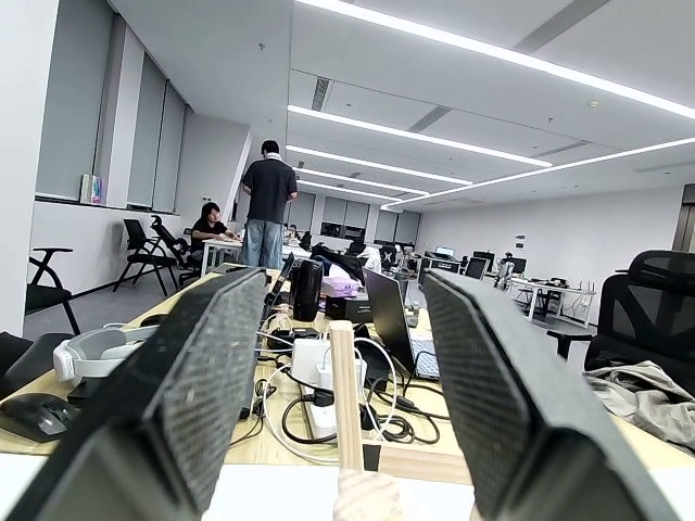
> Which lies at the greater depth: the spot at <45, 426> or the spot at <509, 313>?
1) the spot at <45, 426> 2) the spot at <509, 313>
1
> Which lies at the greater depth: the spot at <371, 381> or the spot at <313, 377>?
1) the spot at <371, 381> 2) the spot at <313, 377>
1
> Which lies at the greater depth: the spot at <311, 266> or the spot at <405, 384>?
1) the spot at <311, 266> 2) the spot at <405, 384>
1
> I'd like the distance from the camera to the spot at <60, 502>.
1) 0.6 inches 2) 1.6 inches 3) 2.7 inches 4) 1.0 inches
2
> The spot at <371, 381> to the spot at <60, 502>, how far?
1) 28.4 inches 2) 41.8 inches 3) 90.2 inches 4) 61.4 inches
1
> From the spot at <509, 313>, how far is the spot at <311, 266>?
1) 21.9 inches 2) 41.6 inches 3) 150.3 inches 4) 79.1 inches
2
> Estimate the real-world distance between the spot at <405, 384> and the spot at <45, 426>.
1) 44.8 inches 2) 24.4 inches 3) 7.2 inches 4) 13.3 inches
2
